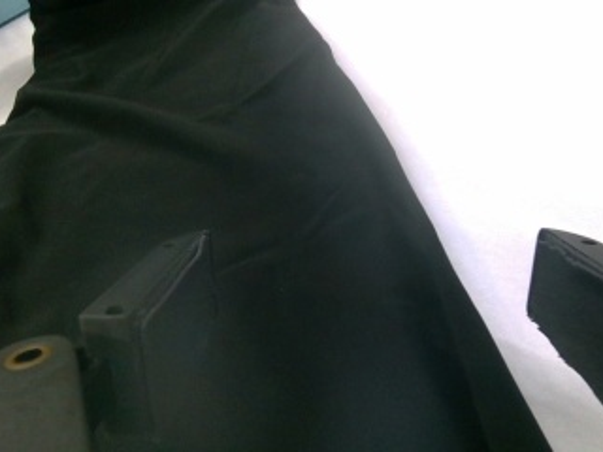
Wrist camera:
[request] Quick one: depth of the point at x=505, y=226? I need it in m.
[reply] 0.143 meters.
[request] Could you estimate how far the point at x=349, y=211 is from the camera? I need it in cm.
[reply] 16.3 centimeters.
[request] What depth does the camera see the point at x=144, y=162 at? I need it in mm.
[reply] 210 millimeters.
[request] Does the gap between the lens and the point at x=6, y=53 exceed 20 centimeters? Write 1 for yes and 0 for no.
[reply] 1
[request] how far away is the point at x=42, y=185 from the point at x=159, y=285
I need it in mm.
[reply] 185 millimeters.
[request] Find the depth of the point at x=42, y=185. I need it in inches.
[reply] 8.7 inches.
